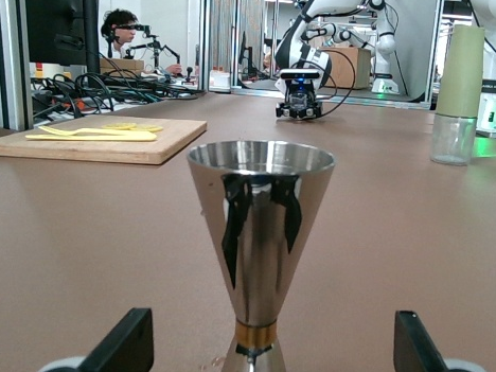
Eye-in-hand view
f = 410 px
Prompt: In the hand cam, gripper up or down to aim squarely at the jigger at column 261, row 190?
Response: up

